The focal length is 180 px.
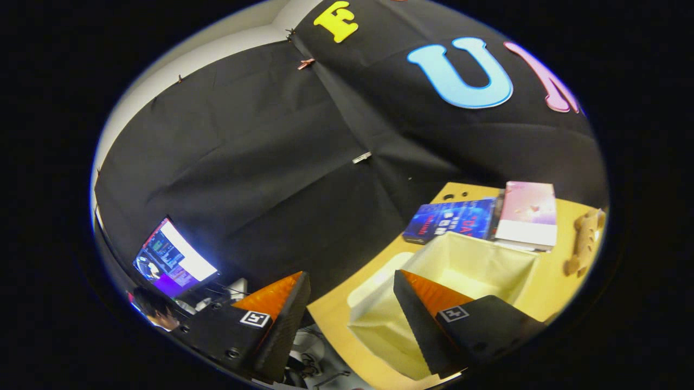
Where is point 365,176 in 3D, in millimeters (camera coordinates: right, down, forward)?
(81, -163, 966)

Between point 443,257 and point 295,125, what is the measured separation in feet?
2.920

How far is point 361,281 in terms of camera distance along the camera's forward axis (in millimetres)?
478

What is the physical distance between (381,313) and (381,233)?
2.584 ft

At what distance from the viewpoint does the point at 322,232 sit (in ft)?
2.909

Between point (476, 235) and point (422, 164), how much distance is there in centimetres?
56.3

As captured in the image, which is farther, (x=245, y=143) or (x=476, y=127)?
(x=245, y=143)

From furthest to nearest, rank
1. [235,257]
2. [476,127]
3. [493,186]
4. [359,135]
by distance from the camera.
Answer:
[359,135] > [235,257] > [493,186] > [476,127]

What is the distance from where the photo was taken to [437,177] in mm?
802

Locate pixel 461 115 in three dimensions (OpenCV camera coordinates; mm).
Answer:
(397, -358, 477)

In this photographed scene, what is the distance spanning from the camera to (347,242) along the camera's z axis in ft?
3.095

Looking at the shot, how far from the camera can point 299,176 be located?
0.824 meters

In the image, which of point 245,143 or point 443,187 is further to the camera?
point 443,187

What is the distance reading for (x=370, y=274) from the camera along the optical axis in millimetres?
489

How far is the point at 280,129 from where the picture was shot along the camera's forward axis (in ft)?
2.517

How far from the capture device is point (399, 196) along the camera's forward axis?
39.75 inches

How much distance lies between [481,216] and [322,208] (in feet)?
2.293

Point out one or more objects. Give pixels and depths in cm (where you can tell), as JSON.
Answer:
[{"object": "table", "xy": [547, 300]}, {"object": "storage box", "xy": [466, 265], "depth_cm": 29.1}]
